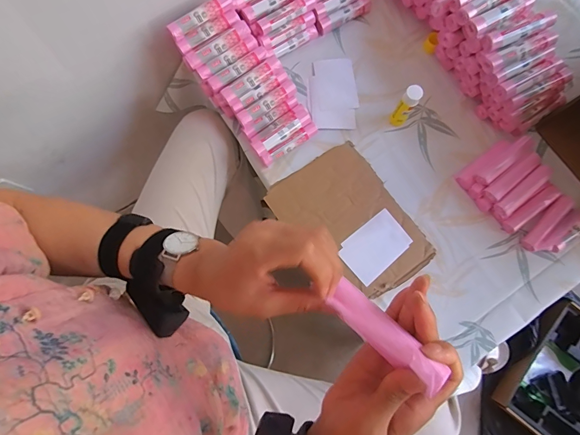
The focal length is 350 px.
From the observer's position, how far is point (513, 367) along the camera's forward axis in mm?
990

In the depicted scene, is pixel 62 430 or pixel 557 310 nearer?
pixel 62 430

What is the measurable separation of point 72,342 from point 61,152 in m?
0.635

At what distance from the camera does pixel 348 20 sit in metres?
0.702

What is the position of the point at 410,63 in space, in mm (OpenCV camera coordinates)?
(247, -314, 700)

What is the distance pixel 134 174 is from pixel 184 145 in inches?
13.16

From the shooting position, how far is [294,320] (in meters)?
1.073

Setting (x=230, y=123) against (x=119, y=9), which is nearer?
(x=119, y=9)

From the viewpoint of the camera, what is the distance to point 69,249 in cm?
34.4

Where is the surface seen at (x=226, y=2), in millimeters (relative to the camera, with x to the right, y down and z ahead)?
(-109, -371, 601)

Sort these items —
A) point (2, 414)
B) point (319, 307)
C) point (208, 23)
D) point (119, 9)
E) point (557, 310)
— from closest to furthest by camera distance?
point (2, 414), point (319, 307), point (119, 9), point (208, 23), point (557, 310)

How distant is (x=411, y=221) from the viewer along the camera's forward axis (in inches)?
25.49

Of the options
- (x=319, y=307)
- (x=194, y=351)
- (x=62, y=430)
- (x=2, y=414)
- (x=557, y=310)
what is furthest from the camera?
(x=557, y=310)

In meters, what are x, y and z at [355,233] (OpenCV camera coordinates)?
(0.121, 0.030, 0.636)

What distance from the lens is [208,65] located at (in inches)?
24.25

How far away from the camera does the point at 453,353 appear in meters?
0.262

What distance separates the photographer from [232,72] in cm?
62.1

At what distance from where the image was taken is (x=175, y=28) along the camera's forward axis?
0.587 m

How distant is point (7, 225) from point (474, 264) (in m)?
0.669

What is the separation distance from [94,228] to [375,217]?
0.457 m

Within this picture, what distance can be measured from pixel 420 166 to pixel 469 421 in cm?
83.3

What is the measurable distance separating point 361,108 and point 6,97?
24.04 inches

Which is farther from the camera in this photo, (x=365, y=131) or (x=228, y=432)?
(x=365, y=131)
